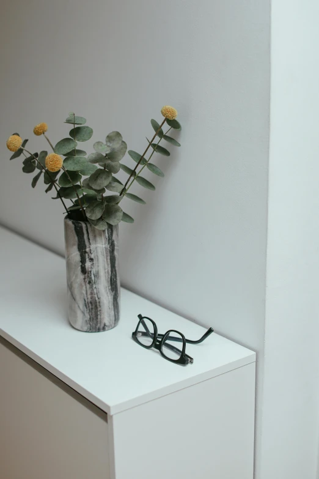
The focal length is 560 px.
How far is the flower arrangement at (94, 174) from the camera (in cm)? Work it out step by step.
Endpoints: (6, 145), (179, 145)
True size: about 32.7 cm
Size in the image = 179 - 6 = 173 px
Depth = focal length * true size / size in the image = 560 * 32.7 / 173 = 105.8 cm
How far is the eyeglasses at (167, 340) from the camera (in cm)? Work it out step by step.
Endpoints: (137, 317), (213, 331)
True size: about 15.0 cm
Size in the image = sqrt((213 - 137)^2 + (331 - 317)^2) = 77 px
Depth = focal length * true size / size in the image = 560 * 15.0 / 77 = 109.1 cm
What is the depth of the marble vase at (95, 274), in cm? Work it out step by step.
Endpoints: (88, 221), (91, 332)
True size: about 21.8 cm
Size in the image = sqrt((91 - 88)^2 + (332 - 221)^2) = 111 px
Depth = focal length * true size / size in the image = 560 * 21.8 / 111 = 110.0 cm
